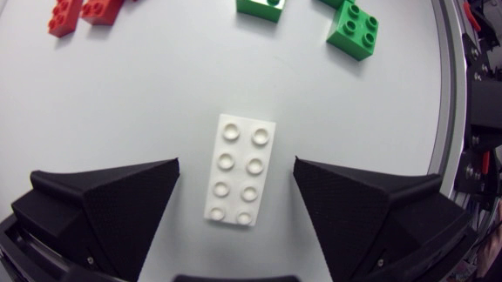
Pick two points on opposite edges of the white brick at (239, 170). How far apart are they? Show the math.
Real span ~ 3.1 cm
Edges: (210, 165), (266, 175)
Span in the image = sqrt((266 - 210)**2 + (175 - 165)**2) = 57 px
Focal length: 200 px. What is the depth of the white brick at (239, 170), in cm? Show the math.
Depth = focal length * real span / span in the image = 200 * 3.1 / 57 = 10.9 cm
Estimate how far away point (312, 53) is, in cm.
12.6
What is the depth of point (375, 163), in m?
0.120
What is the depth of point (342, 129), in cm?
12.2
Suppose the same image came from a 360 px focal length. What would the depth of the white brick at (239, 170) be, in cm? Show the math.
Depth = focal length * real span / span in the image = 360 * 3.1 / 57 = 19.6 cm
